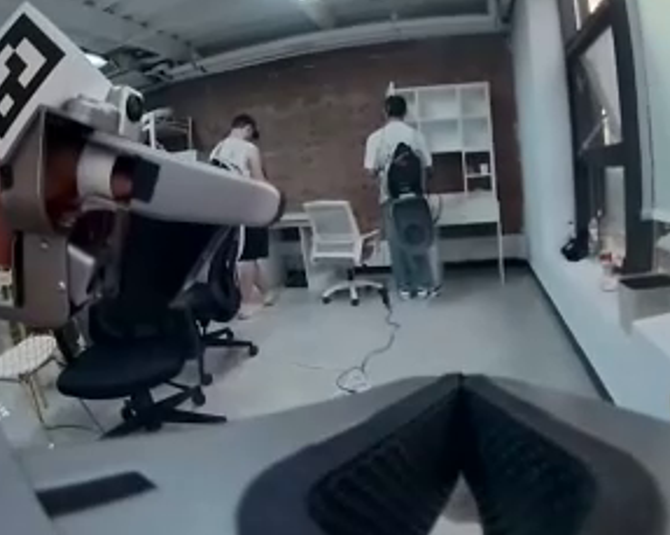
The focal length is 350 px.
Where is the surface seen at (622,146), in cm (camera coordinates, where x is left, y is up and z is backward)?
(-131.1, 55.0, -120.4)

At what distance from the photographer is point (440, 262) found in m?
3.303

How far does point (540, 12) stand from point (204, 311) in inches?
119.48

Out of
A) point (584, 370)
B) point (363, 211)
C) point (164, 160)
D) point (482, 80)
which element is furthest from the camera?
point (363, 211)

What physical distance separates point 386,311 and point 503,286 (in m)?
1.046

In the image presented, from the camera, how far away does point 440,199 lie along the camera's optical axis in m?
3.047

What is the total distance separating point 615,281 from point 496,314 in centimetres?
99.4

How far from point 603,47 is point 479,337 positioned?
204.5 centimetres

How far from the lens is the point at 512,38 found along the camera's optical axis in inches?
101.96

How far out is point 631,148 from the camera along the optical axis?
3.743 ft

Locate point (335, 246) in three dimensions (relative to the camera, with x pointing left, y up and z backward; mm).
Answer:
(4, 175, -3082)

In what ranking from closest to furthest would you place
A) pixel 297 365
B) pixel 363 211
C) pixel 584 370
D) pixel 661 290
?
pixel 661 290 < pixel 584 370 < pixel 297 365 < pixel 363 211

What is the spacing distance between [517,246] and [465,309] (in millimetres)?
1252

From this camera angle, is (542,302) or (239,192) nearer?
(239,192)

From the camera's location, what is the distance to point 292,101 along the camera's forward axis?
3845mm

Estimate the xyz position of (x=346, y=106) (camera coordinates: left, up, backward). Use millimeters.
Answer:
(-48, 1705, -3623)

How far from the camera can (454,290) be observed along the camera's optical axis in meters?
2.967

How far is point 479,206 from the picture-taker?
9.787ft

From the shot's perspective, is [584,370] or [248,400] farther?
[248,400]

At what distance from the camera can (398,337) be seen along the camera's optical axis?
7.708ft

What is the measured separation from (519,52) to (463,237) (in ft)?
6.272

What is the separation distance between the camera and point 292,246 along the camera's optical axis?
3923 millimetres

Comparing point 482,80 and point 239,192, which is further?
point 482,80
